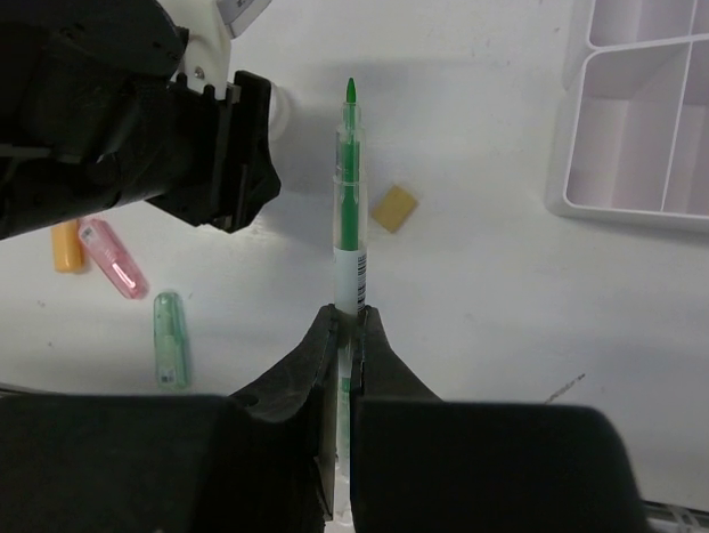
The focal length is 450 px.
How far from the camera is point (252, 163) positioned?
278 mm

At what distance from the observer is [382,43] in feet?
1.187

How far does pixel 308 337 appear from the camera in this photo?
11.5 cm

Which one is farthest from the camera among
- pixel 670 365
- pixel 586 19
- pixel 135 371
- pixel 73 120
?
pixel 135 371

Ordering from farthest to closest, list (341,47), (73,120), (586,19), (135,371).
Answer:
(135,371) → (341,47) → (586,19) → (73,120)

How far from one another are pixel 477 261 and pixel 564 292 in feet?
0.225

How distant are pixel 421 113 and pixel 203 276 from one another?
23.3 cm

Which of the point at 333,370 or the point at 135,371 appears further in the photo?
the point at 135,371

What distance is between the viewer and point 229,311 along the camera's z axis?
1.296 feet

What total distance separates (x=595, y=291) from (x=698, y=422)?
11.5cm

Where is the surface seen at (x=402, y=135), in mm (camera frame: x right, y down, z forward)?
(39, -106, 358)

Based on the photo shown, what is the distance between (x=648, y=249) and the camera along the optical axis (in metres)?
0.316

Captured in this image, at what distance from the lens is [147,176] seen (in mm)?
227

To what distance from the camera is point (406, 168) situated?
35.8 cm

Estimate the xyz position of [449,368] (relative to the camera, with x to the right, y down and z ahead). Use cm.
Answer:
(7.5, 8.0, 35.1)

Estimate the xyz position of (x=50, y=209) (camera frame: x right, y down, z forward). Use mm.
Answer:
(-128, -24, 190)

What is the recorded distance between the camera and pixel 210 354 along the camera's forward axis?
40.0 centimetres

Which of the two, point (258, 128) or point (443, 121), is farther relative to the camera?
point (443, 121)

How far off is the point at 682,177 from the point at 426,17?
0.744 ft

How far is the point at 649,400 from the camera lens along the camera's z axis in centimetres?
31.7

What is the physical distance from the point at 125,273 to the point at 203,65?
24.6 cm

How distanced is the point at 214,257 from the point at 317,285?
98mm

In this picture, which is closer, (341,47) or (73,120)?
(73,120)
